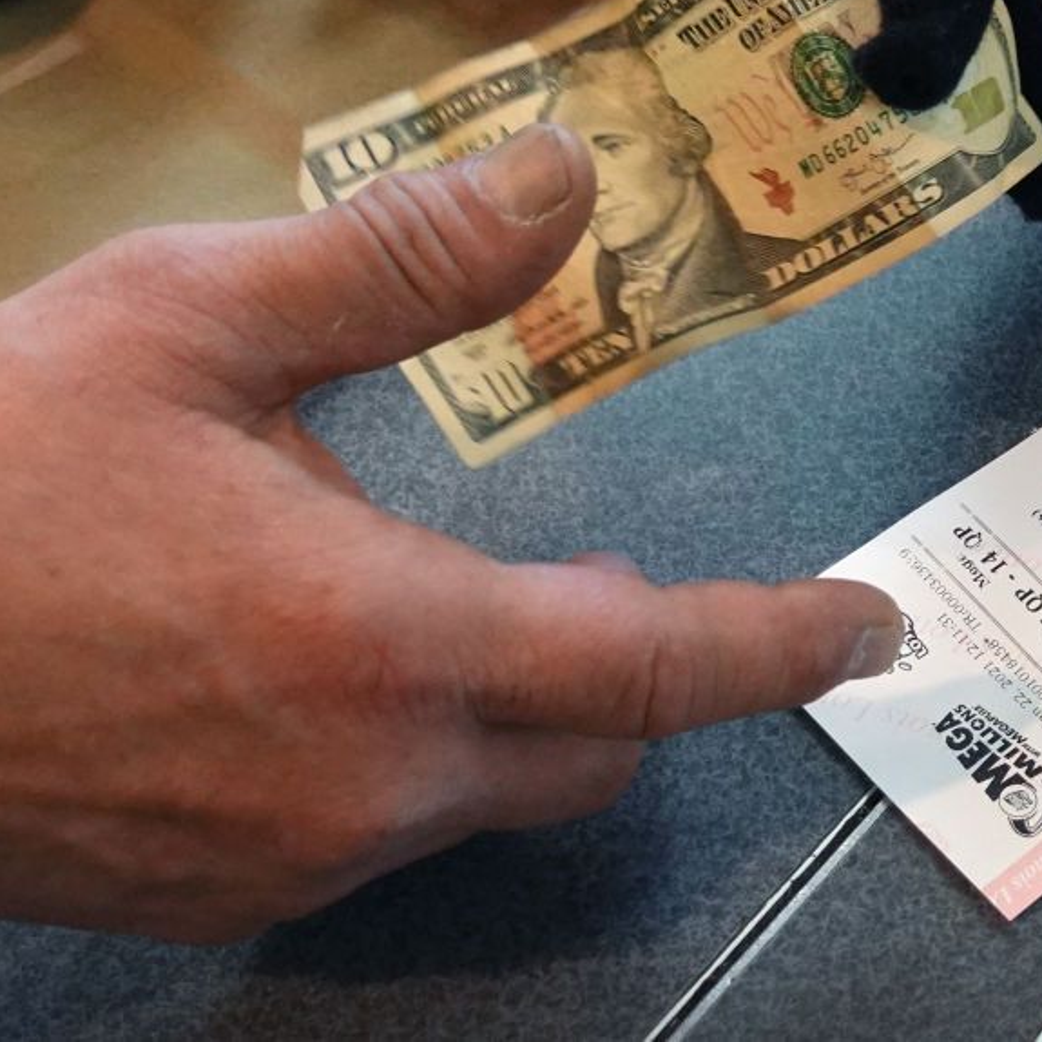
Question: Looking at this photo, what's the depth of the ten dollar bill at (702, 156)?
Answer: 14.1 in.

